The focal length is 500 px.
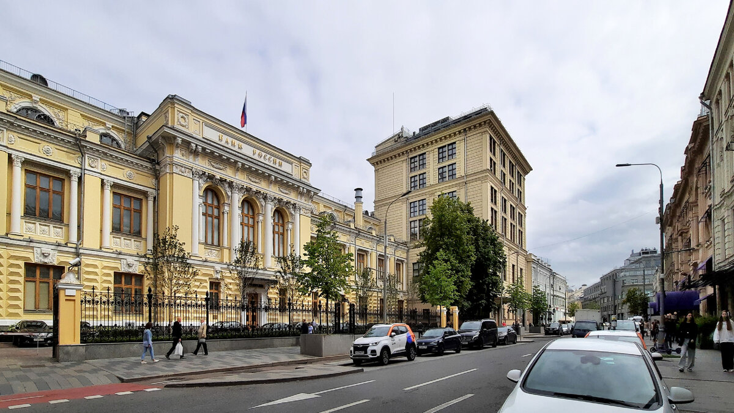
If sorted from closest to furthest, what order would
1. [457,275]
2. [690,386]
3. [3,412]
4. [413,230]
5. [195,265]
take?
[3,412]
[690,386]
[195,265]
[457,275]
[413,230]

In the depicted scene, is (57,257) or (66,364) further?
(57,257)

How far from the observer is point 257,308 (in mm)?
25625

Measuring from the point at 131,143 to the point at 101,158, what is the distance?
7.67 metres

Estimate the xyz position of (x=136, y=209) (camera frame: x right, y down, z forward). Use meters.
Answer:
(-15.11, 0.20, 32.97)

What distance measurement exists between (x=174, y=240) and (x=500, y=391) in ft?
79.0

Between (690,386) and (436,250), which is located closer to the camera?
(690,386)

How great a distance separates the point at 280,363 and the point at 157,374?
5.15m

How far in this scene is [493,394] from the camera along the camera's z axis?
37.3 ft

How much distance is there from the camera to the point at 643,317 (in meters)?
68.6

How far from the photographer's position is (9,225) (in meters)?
26.4

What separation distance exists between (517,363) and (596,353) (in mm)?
14544

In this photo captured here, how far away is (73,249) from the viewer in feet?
93.1

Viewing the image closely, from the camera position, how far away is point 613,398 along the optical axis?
523 cm

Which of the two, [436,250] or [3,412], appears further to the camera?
[436,250]

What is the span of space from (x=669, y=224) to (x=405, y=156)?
113ft

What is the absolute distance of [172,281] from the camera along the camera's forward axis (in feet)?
97.3

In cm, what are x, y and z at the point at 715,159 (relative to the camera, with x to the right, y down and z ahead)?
(1847, -246, 2664)

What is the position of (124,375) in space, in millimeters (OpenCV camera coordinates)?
(-7225, 5047, 14969)

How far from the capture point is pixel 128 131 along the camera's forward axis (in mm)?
38375

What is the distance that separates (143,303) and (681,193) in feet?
145

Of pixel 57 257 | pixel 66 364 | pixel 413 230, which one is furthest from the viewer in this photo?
pixel 413 230

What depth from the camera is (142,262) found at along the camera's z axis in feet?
104
